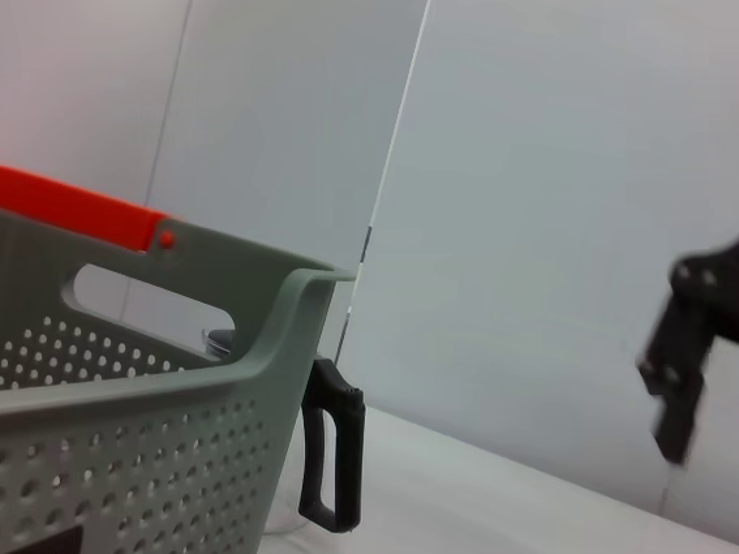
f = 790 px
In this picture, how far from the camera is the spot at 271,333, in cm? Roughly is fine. 29 cm
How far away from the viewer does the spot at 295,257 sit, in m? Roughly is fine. 0.38 m
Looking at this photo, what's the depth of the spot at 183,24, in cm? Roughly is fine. 58 cm
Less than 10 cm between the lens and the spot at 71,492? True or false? False
